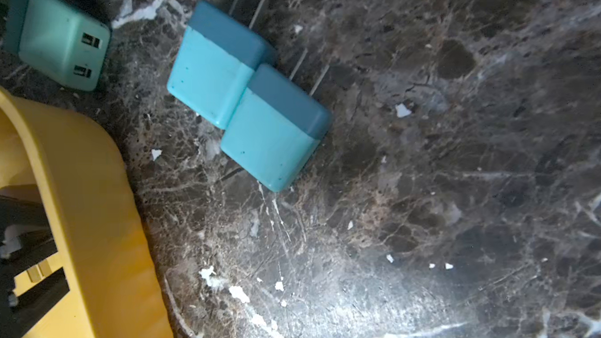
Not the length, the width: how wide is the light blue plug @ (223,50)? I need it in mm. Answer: approx. 39 millimeters
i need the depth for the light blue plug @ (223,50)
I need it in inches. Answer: approx. 5.7 inches
